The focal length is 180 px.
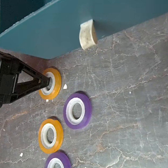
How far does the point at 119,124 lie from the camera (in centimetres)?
24.5

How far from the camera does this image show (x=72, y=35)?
184mm

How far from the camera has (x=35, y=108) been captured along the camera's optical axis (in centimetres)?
36.9

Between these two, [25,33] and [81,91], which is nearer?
[25,33]

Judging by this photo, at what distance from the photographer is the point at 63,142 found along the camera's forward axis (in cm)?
30.9

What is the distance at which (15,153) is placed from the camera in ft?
1.276

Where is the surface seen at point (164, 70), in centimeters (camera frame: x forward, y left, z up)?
(21.3, -10.3, 1.6)

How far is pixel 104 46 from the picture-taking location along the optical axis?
0.280 metres

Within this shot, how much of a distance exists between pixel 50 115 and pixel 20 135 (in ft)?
0.308

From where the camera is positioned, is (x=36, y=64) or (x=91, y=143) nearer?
(x=91, y=143)

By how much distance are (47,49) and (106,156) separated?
0.155m

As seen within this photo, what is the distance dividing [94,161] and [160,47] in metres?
0.178

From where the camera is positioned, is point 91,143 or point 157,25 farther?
point 91,143

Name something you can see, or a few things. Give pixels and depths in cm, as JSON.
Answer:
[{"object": "purple roll", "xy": [86, 107], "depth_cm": 27.8}]

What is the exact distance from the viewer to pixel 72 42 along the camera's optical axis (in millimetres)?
197

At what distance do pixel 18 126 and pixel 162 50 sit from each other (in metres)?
0.316

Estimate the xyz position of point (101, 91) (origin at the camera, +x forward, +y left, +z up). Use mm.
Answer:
(273, -28, -11)

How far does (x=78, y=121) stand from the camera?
0.936ft
